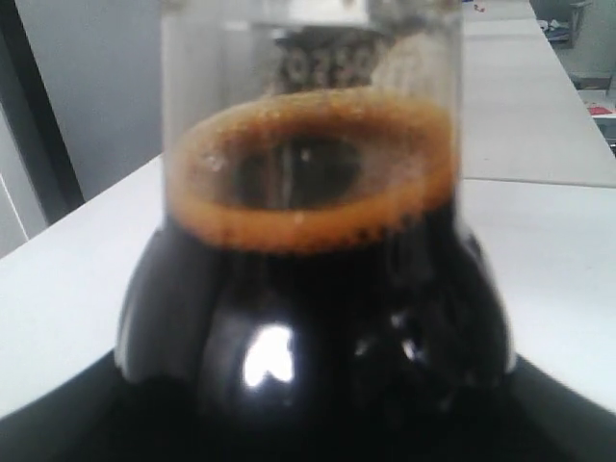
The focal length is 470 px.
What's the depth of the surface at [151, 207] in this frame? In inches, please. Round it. 25 in
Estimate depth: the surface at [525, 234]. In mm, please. 497 mm
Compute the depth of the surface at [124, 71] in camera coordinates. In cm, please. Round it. 121 cm
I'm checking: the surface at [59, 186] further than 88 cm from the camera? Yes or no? yes
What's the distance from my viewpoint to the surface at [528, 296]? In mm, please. 412 mm
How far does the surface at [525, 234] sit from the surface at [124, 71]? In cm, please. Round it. 106 cm
